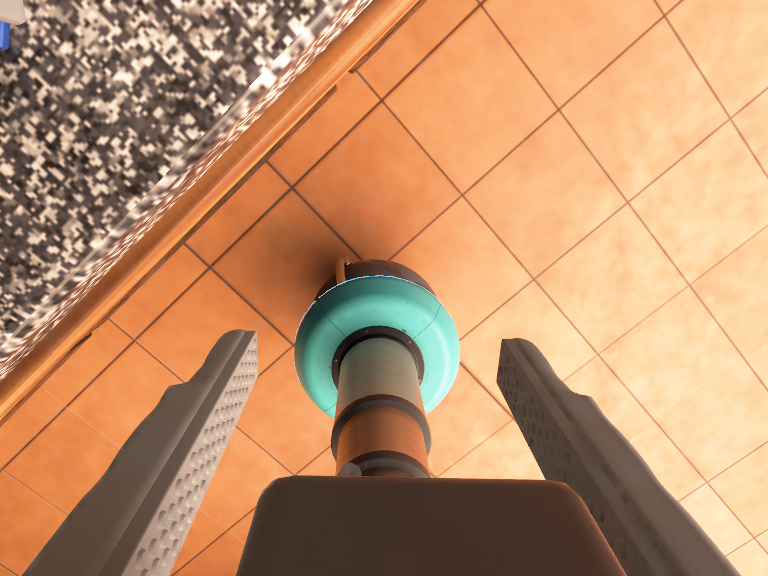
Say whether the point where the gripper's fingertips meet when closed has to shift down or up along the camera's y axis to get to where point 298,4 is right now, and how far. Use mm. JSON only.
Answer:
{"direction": "up", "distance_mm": 210}

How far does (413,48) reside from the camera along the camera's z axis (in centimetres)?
121.0

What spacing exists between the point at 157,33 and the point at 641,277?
1.404 meters

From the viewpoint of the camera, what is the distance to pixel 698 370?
1507mm

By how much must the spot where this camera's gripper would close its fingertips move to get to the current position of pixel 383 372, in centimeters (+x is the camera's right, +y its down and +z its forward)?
(0.1, 12.2, 68.0)

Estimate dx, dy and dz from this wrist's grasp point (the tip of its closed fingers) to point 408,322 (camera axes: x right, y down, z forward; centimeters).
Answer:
(5.1, 4.7, 83.5)

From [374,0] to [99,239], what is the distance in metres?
0.280

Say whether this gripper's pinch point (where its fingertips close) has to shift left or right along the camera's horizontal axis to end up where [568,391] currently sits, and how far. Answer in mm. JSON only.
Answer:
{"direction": "right", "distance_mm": 51}

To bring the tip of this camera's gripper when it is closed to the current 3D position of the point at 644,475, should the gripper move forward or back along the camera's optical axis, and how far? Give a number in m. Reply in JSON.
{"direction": "back", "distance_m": 0.067}

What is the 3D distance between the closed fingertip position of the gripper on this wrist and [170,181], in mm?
271

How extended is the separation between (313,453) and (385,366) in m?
0.816

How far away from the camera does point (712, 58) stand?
1.238 metres

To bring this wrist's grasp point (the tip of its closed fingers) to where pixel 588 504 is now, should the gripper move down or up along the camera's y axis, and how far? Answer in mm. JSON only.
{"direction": "down", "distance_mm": 20}

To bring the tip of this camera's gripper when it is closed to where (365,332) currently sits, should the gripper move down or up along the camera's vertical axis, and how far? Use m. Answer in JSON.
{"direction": "down", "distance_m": 0.066}

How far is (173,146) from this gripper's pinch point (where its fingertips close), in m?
0.265

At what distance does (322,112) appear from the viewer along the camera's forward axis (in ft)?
4.096

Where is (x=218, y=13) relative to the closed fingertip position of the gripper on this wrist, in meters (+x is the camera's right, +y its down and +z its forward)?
(-0.107, -0.204, 0.158)

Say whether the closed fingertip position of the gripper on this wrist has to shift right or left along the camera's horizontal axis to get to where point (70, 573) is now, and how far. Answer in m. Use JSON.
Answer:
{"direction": "left", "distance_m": 0.044}

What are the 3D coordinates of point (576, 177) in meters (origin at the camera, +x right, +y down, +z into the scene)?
(0.513, -0.295, 1.318)

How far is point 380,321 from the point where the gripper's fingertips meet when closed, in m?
0.834
